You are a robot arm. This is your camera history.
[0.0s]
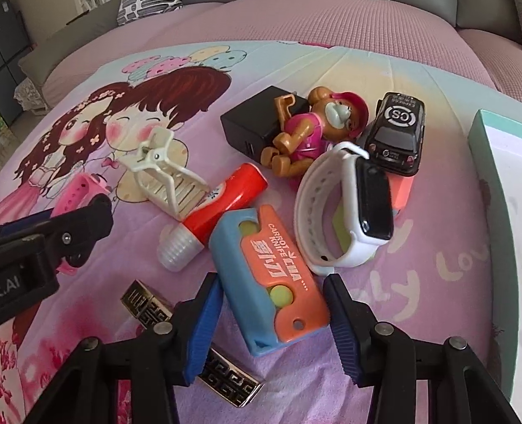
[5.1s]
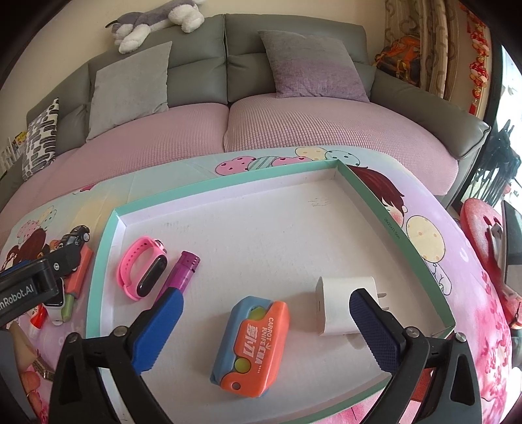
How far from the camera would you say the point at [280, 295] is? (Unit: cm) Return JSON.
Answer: {"result_cm": 15.3}
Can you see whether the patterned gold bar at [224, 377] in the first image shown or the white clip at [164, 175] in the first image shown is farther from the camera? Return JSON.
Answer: {"result": "white clip"}
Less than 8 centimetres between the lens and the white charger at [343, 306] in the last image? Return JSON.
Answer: {"result": false}
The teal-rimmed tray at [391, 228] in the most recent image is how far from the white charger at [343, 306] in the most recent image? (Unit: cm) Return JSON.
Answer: {"result_cm": 10.3}
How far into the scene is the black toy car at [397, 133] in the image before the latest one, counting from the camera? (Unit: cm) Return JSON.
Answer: {"result_cm": 11.4}
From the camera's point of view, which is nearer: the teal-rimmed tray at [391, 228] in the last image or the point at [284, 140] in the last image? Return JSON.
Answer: {"result": "teal-rimmed tray at [391, 228] in the last image"}
